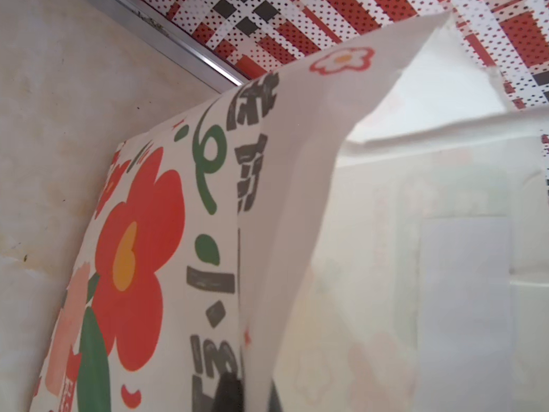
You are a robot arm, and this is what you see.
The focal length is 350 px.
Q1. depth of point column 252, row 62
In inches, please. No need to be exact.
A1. roughly 17 in

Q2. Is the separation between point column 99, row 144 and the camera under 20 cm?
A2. nope

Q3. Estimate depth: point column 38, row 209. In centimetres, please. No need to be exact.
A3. roughly 26 cm

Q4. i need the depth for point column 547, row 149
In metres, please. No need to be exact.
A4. roughly 0.47 m

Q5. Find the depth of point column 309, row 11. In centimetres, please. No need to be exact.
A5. roughly 35 cm

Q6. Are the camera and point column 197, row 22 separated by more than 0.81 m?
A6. nope

